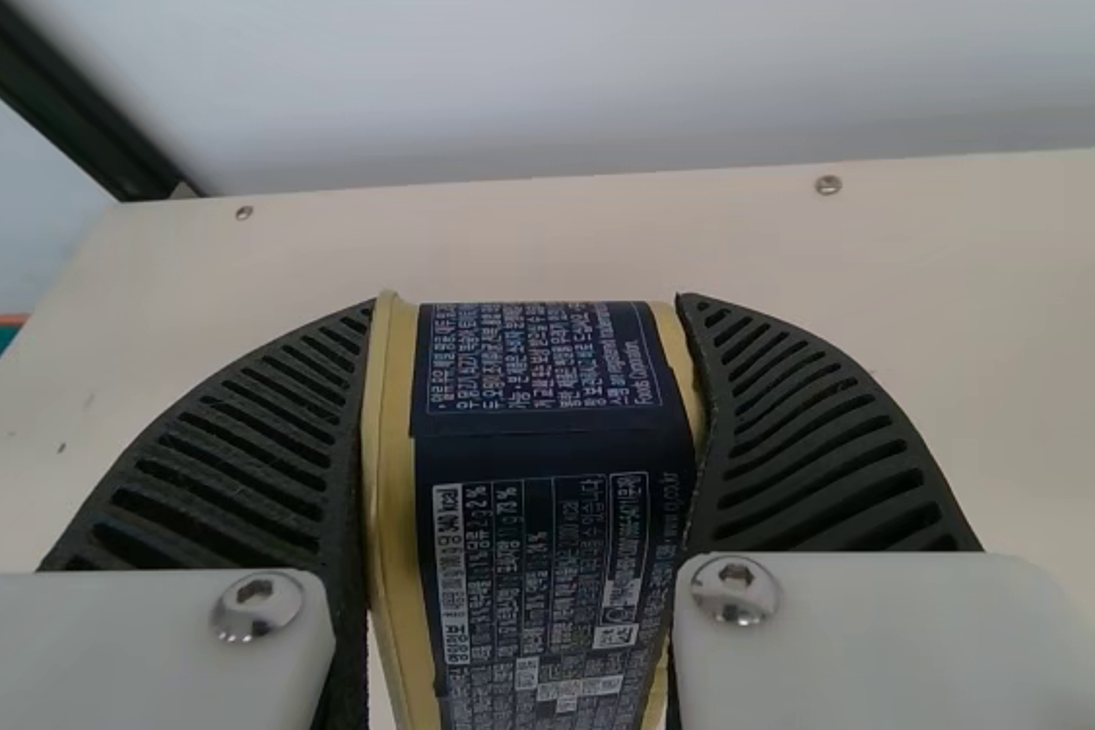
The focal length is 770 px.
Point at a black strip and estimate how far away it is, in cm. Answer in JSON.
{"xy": [18, 63], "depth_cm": 55.1}
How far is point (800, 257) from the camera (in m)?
0.410
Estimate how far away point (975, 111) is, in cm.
43.7
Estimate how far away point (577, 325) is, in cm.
11.5
